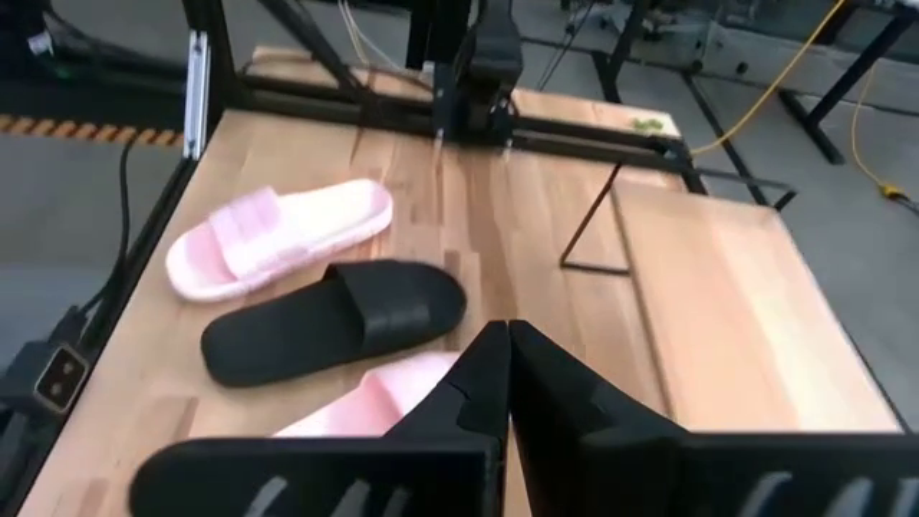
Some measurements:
The pink slide at [273, 231]: how wide, in millimetres?
Answer: 91 millimeters
Estimate the actual length of the black rubber slide at [381, 306]. I need it in millimetres.
Answer: 251 millimeters
What's the biggest dimension of the pink slide at [273, 231], in millimetres?
Answer: 249 millimeters
What is the distance between the camera and the pink slide at [273, 231], in millimetres?
Answer: 474 millimeters
